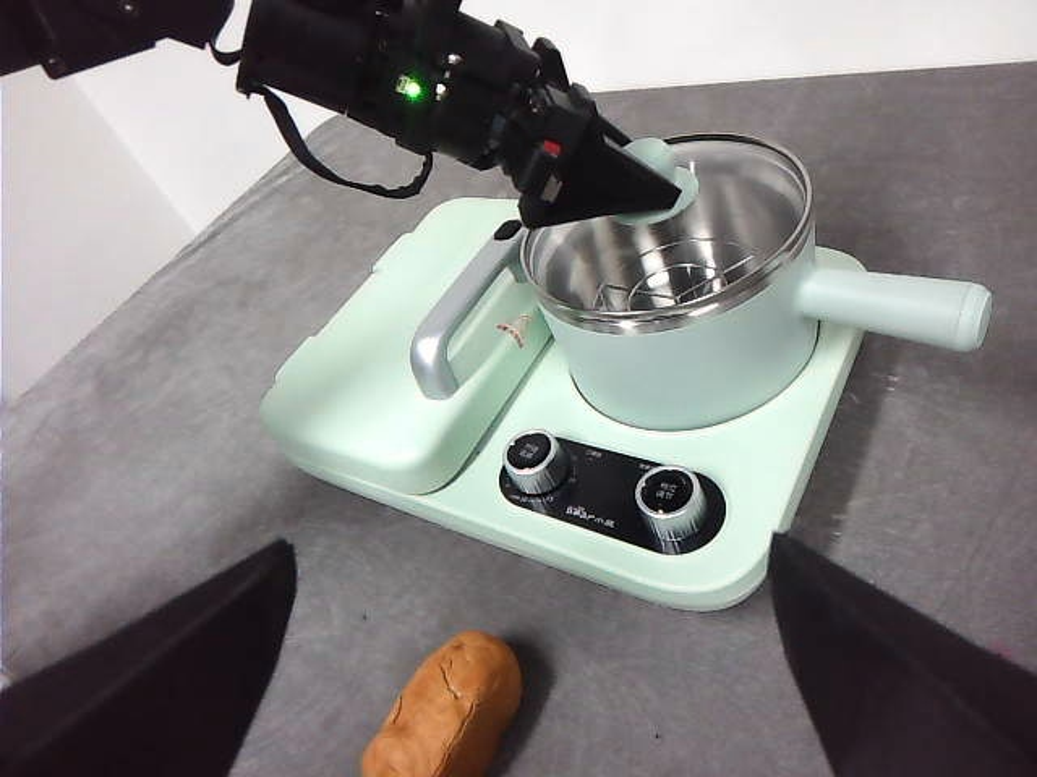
<question>I'd like to know the distance between the knob at (535,457) and the potato at (448,719). Answer in a sentence.</question>
<answer>Measured in 3D, the distance from the knob at (535,457) to the potato at (448,719) is 140 mm.</answer>
<question>What's the minimum gripper opening that fits around the knob at (535,457)? Answer in a sentence.</question>
<answer>The width across the knob at (535,457) works out to 34 mm.</answer>
